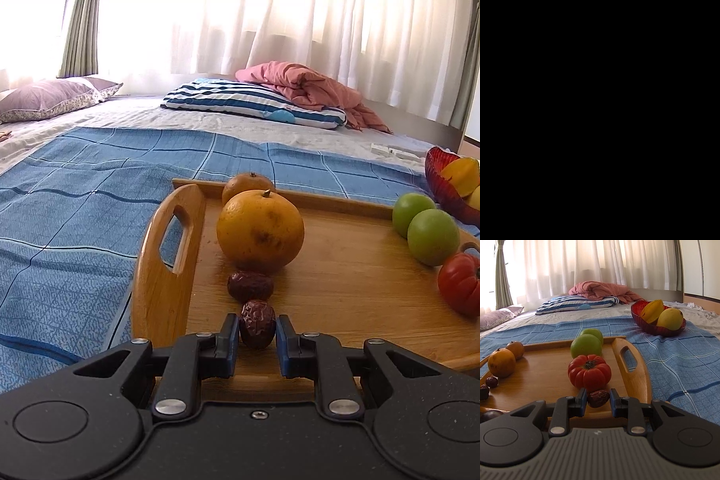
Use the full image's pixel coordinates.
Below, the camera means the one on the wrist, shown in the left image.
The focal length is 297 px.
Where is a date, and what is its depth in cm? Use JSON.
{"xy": [257, 324], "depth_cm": 15.3}
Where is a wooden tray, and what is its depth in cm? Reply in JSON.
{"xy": [348, 277], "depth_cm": 24.8}
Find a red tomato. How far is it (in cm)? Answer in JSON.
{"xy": [468, 285], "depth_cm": 20.7}
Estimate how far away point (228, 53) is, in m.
1.323
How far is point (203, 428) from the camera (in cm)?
5.3
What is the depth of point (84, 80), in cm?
108.7
